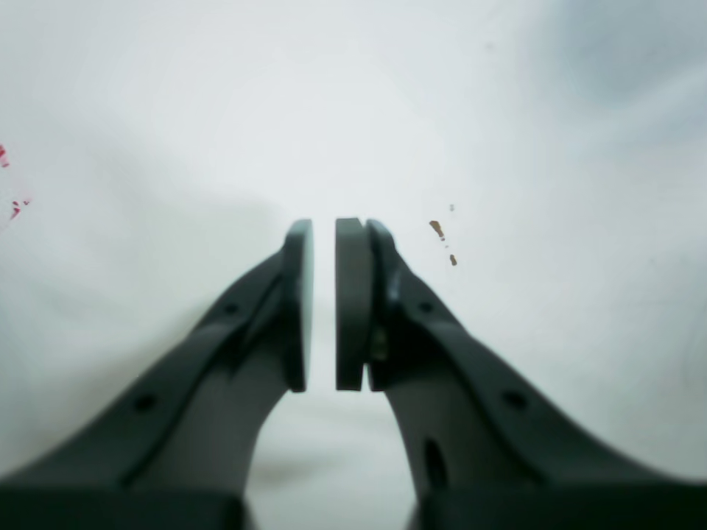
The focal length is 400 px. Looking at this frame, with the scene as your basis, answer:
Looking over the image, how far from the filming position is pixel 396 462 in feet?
0.72

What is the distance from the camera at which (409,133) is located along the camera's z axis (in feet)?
0.60

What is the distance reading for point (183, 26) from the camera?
21.1cm

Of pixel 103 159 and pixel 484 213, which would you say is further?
pixel 103 159

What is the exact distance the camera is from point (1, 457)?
1.044ft

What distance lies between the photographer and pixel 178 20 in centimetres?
21.1

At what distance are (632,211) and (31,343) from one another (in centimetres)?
38.5

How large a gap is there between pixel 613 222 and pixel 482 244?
0.05 meters

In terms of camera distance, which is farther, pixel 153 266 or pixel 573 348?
pixel 153 266

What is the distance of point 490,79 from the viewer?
0.17 m

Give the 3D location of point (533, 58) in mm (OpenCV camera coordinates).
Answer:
(70, -80, 159)

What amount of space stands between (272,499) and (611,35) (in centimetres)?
30.0

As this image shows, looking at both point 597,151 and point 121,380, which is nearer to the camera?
point 597,151

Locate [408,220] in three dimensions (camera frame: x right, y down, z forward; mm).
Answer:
(25, -21, 189)

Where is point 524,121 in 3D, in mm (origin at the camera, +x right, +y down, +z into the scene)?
(69, -58, 165)

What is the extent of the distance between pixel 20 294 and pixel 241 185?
213mm

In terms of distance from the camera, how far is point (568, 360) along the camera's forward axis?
178 millimetres

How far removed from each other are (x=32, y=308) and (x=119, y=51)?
0.649ft

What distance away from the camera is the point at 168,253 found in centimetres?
24.7

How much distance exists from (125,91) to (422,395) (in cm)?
24.9

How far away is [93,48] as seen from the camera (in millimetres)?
236
